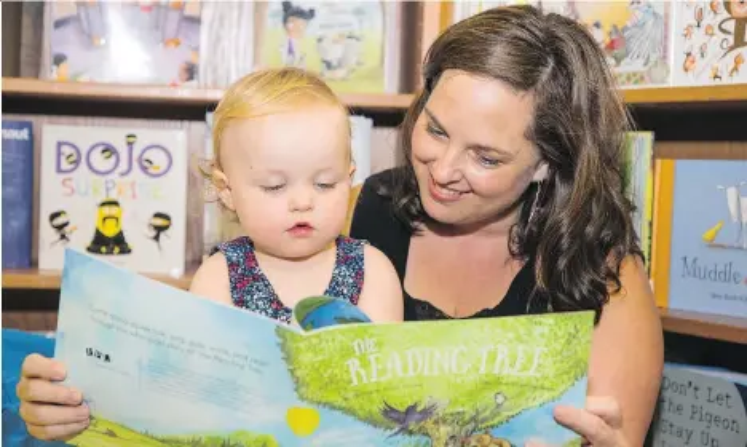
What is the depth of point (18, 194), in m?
2.176
